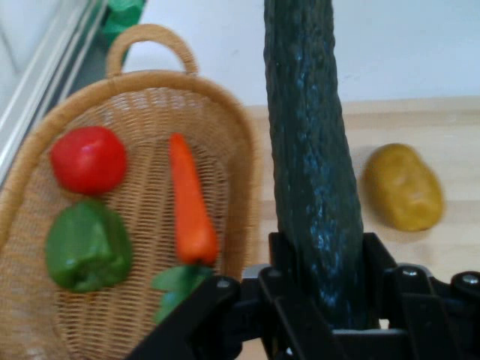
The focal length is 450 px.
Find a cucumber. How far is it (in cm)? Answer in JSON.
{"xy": [311, 150], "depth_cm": 16.9}
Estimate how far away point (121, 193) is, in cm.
51.6
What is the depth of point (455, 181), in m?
0.479
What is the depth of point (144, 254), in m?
0.470
